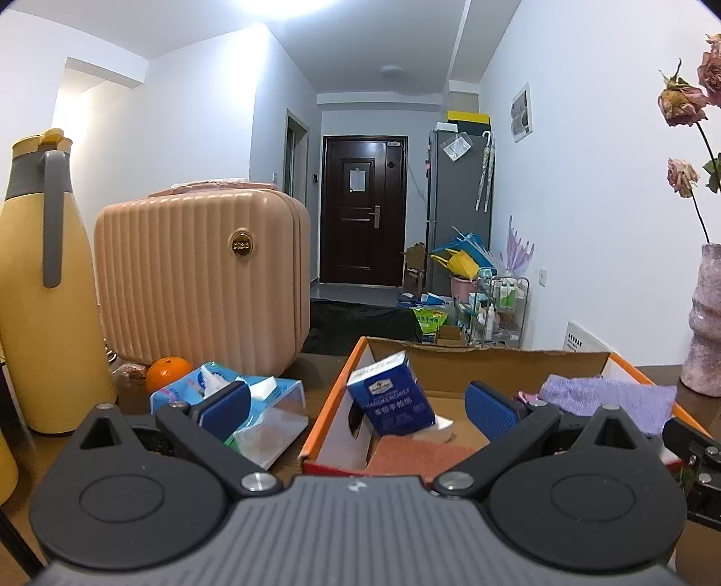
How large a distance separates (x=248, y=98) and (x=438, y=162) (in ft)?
5.526

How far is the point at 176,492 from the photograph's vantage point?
50 mm

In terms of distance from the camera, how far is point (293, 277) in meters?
0.392

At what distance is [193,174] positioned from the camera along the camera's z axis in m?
2.458

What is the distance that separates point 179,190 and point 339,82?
4082 mm

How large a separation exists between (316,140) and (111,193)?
2.659 metres

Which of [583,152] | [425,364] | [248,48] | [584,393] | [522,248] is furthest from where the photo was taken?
[248,48]

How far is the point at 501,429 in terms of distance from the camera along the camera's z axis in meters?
0.104

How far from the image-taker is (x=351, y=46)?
2623 millimetres

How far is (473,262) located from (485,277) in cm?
32.8

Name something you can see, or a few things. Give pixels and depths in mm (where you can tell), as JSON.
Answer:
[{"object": "pink suitcase", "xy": [203, 275], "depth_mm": 355}, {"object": "yellow flask", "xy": [43, 280]}, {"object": "blue tissue pack", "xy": [253, 406]}, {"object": "purple woven pouch", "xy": [633, 400], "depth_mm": 213}, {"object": "orange-edged cardboard box", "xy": [487, 361], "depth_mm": 372}, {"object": "blue handkerchief pack", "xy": [390, 399], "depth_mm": 278}]

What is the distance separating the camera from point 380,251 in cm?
461.6

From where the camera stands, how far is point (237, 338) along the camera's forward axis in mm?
369

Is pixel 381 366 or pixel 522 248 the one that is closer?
pixel 381 366

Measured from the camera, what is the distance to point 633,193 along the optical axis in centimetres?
78.9

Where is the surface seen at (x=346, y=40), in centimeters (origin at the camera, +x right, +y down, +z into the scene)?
(-12.1, -247.7, 250.6)

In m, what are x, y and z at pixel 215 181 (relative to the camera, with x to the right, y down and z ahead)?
(-0.199, -0.165, 0.417)

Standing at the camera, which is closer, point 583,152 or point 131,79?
point 583,152
